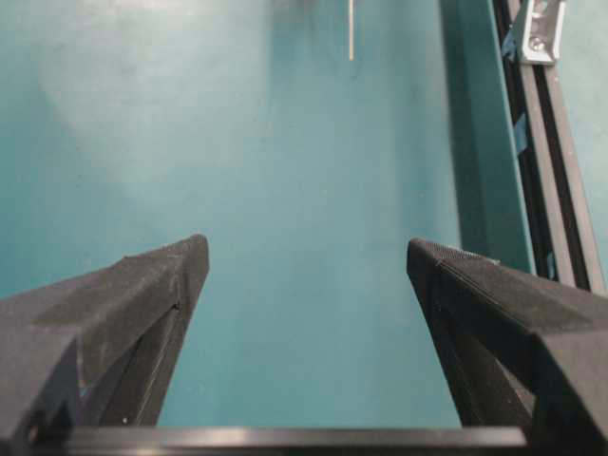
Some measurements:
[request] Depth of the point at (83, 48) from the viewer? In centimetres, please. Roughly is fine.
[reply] 34
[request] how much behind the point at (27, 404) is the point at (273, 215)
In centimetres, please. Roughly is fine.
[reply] 21
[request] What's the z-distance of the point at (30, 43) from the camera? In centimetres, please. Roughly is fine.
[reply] 34
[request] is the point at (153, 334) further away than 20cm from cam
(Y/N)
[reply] N
